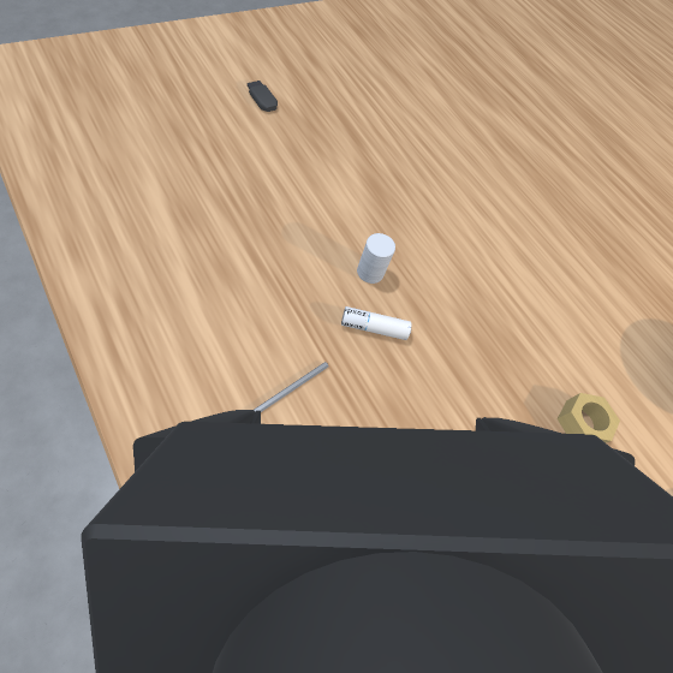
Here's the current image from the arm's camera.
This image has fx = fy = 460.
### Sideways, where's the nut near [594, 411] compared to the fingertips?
Should be 6.8 inches to the right.

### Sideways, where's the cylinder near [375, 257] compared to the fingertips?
Should be 0.5 inches to the right.

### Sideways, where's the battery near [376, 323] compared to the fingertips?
Should be 0.6 inches to the right.

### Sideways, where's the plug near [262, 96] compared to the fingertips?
Should be 3.4 inches to the left.

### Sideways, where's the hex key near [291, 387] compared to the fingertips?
Should be 1.7 inches to the left.

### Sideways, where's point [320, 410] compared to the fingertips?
Should be 1.0 inches to the left.

